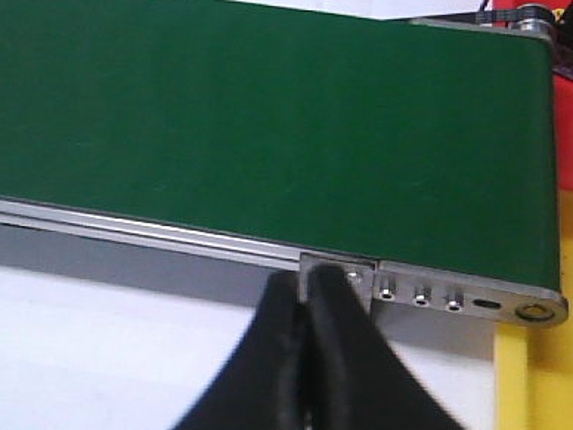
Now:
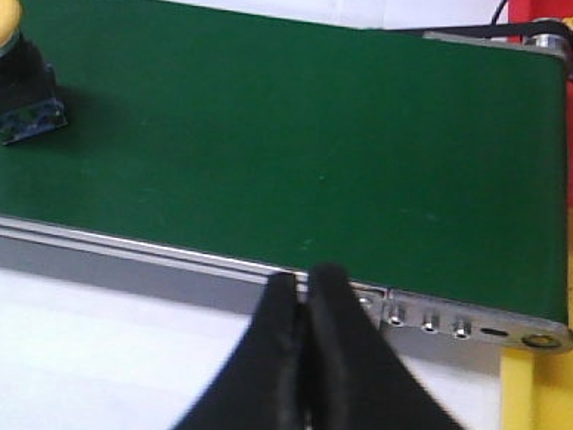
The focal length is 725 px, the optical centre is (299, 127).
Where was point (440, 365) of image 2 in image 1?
[434, 350]
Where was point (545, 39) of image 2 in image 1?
[530, 23]
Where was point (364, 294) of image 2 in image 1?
[354, 268]
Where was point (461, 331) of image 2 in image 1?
[453, 303]
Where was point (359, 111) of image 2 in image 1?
[347, 92]
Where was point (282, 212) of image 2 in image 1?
[270, 188]
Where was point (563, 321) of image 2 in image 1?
[556, 288]
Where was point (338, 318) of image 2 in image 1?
on the gripper
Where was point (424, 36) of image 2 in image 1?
[411, 22]
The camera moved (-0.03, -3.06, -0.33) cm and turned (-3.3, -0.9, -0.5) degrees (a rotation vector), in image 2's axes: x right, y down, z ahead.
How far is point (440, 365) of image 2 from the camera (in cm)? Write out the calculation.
Same point in image 1: (434, 350)
Lens distortion: small
Corrected for the turn = (434, 350) rotated by (3.3, 0.9, 0.5) degrees = (442, 307)
Shift in y = 307 - 365 = -58 px
Pixels from centre = 307 - 127 = 180 px
Depth = (focal length * move down - pixels from centre * move ahead) / shift = (725 * (-3.06) - 180 * (-0.33)) / (-58) = (-2218.5 - (-59.4)) / (-58) = -2159.1 / (-58) = 37.2 cm
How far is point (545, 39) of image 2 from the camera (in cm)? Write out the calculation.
Same point in image 1: (530, 23)
Lens distortion: small
Corrected for the turn = (530, 23) rotated by (3.3, 0.9, 0.5) degrees = (546, -19)
Shift in y = -19 - 39 = -58 px
Pixels from centre = -19 - 127 = -146 px
Depth = (focal length * move down - pixels from centre * move ahead) / shift = (725 * (-3.06) - (-146) * (-0.33)) / (-58) = (-2218.5 - 48.18) / (-58) = -2266.68 / (-58) = 39.1 cm
